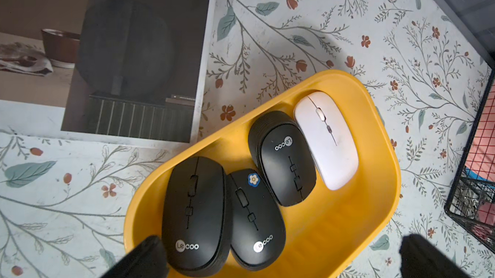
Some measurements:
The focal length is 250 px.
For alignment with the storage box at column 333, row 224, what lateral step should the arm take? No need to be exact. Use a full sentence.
The left-right offset of the storage box at column 333, row 224 with respect to the end effector is 60mm right.

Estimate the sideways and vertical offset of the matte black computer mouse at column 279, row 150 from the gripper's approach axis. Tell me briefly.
The gripper should go 1mm left and 60mm down.

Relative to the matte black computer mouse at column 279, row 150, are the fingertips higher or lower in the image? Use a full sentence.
The fingertips are lower in the image.

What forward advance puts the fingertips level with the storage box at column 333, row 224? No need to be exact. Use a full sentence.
The forward distance from the fingertips along the gripper's axis to the storage box at column 333, row 224 is 131mm.

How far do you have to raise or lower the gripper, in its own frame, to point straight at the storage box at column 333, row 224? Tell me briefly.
Go 149mm down.

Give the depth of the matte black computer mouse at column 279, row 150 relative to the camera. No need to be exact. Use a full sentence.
As far as I can tell, the matte black computer mouse at column 279, row 150 is 249mm from the camera.

